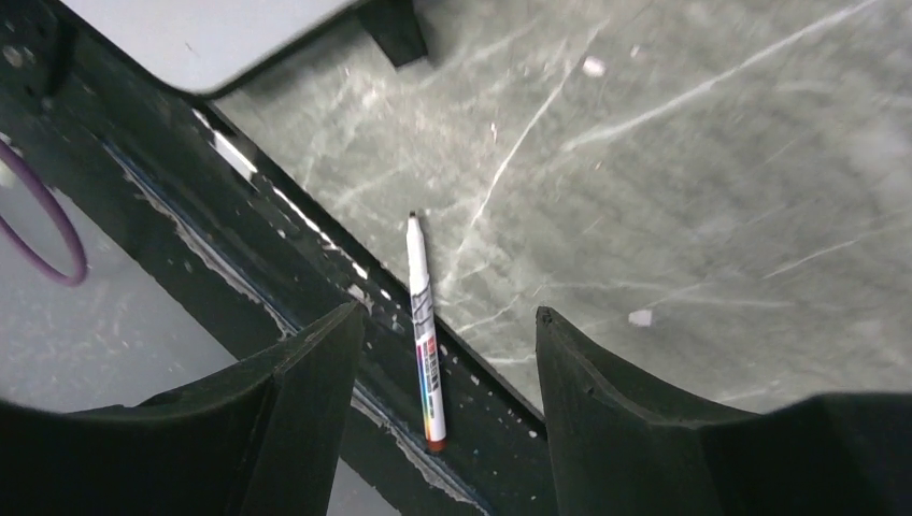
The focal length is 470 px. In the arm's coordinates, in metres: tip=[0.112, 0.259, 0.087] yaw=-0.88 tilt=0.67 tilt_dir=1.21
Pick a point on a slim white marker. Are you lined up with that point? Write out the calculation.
Slim white marker: at (423, 324)
Where the gripper would land if it went straight down: (511, 251)
Gap right in the image: about -0.042 m
Gap up in the image: about -0.039 m
Image right, in the arm's axes = (cos(yaw), sin(yaw)) = (cos(-0.88), sin(-0.88)) = (0.637, -0.771)
Image up, in the arm's axes = (-sin(yaw), cos(yaw)) = (0.771, 0.637)
Move = gap right * image right + gap up * image up = -0.042 * (0.637, -0.771) + (-0.039) * (0.771, 0.637) = (-0.057, 0.008) m
Goal = tip + move = (0.112, 0.259) + (-0.057, 0.008) = (0.055, 0.267) m
Distance to move = sqrt((-0.057)^2 + 0.008^2) = 0.058 m
Lined up (within 0.02 m)? 0.058 >= 0.02, so no
